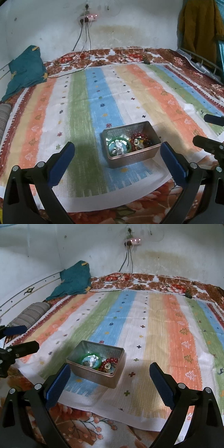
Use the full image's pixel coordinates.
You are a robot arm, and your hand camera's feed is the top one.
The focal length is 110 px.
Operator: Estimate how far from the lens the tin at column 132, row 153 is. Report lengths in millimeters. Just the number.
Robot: 231
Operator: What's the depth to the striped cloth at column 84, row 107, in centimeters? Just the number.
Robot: 45.6
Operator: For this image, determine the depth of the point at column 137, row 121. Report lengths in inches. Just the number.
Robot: 15.3
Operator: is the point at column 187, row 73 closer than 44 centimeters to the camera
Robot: no
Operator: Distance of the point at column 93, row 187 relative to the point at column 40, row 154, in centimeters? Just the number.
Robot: 21.1
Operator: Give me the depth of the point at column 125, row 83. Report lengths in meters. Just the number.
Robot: 0.590
